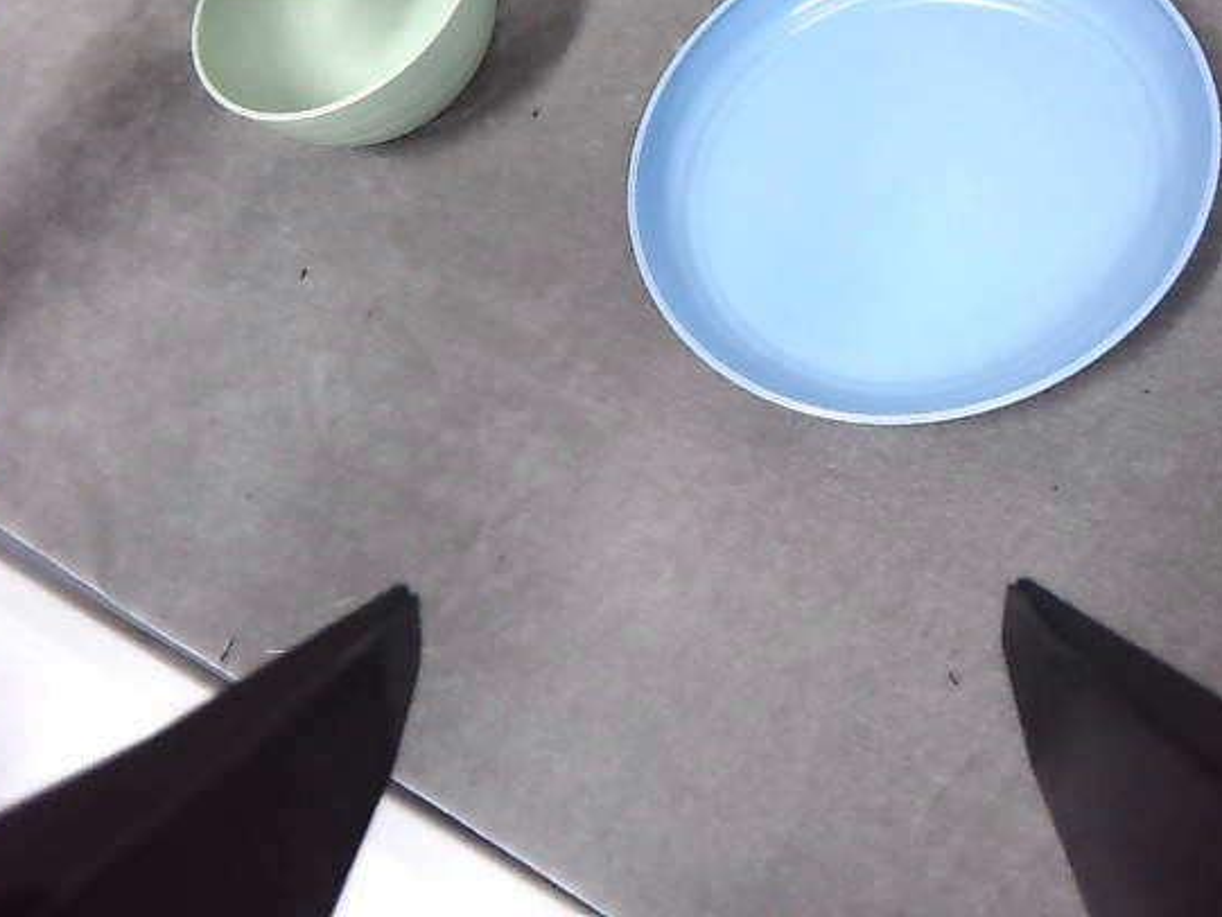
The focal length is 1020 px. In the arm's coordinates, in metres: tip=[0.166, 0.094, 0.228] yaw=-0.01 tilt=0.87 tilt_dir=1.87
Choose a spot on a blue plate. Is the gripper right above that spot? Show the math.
Blue plate: at (922, 177)
Where the gripper would land: (945, 761)
Offset right in the picture: about 0.012 m (as if seen from straight overhead; perspective puts the point's pixel left of the landing spot)
Offset up in the picture: about 0.199 m
Picture right, in the arm's axes = (cos(yaw), sin(yaw)) = (cos(-0.01), sin(-0.01)) = (1.000, -0.010)
Picture up, in the arm's axes = (-sin(yaw), cos(yaw)) = (0.010, 1.000)
Move = offset right * picture right + offset up * picture up = 0.012 * (1.000, -0.010) + 0.199 * (0.010, 1.000) = (0.014, 0.199) m
New position = tip + move = (0.166, 0.094) + (0.014, 0.199) = (0.180, 0.293) m
Length of the move = sqrt(0.014^2 + 0.199^2) = 0.199 m
Lined up (within 0.02 m)? 0.199 >= 0.02, so no
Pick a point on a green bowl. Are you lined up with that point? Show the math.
Green bowl: at (348, 59)
Where the gripper would land: (945, 761)
Offset right in the picture: about -0.237 m
Offset up in the picture: about 0.304 m
Picture right, in the arm's axes = (cos(yaw), sin(yaw)) = (cos(-0.01), sin(-0.01)) = (1.000, -0.010)
Picture up, in the arm's axes = (-sin(yaw), cos(yaw)) = (0.010, 1.000)
Move = offset right * picture right + offset up * picture up = -0.237 * (1.000, -0.010) + 0.304 * (0.010, 1.000) = (-0.234, 0.306) m
New position = tip + move = (0.166, 0.094) + (-0.234, 0.306) = (-0.068, 0.400) m
Length of the move = sqrt((-0.234)^2 + 0.306^2) = 0.385 m
Lined up (within 0.02 m)? 0.385 >= 0.02, so no
